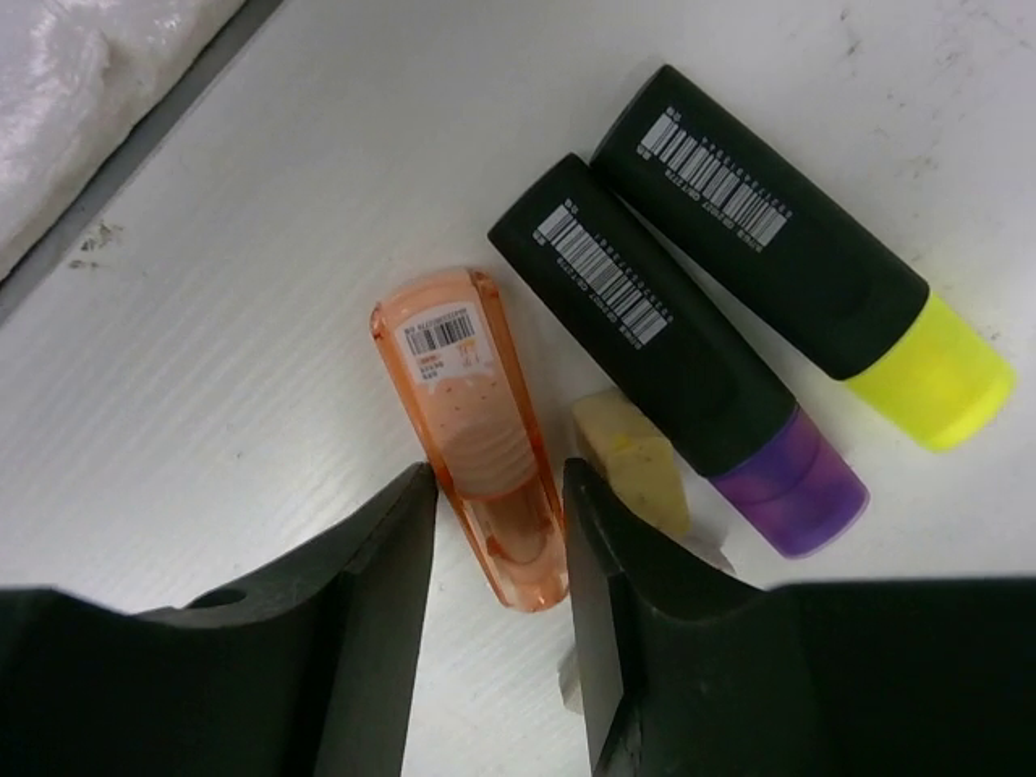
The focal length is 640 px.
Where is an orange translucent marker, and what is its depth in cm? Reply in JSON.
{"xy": [470, 405], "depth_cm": 13.2}
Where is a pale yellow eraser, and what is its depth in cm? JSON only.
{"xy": [630, 462], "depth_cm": 12.0}
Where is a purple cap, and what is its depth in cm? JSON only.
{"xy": [792, 484], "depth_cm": 14.3}
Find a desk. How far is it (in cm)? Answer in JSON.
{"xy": [243, 326], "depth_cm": 13.7}
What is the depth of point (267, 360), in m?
0.140
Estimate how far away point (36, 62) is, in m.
0.116
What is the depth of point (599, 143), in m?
0.130
